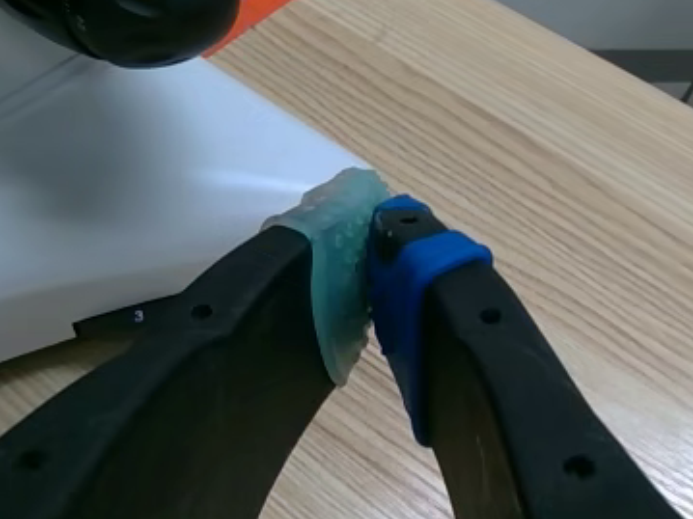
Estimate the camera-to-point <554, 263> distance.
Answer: 30.3 cm
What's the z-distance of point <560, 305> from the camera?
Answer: 29.3 cm
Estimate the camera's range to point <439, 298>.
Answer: 9.5 cm
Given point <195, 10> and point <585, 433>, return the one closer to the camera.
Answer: Point <585, 433>
